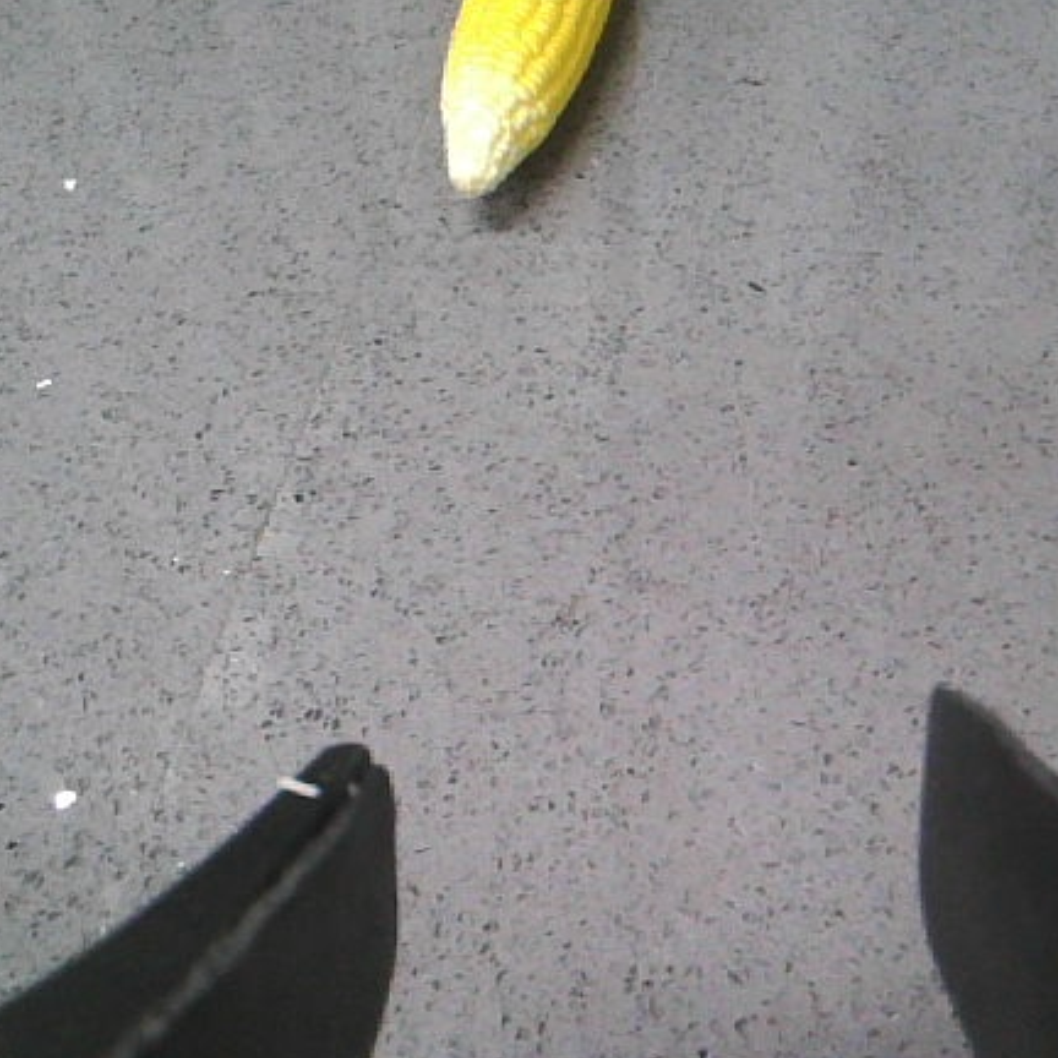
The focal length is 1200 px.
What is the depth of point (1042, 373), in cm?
35.1
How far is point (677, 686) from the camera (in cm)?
28.8
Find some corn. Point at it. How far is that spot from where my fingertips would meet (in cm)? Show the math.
Where the fingertips would meet: at (672, 824), depth ≈ 11.7 cm
Corn: at (530, 45), depth ≈ 38.8 cm
Forward = object depth - fingertip depth = 38.8 - 11.7 = 27.1 cm
Right of the fingertips ≈ -3.9 cm
Down from the fingertips ≈ -17.5 cm
Total distance = √(forward² + right² + down²) = √(27.1² + (-3.9)² + (-17.5)²) = 32.5 cm
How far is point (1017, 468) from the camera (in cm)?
32.9
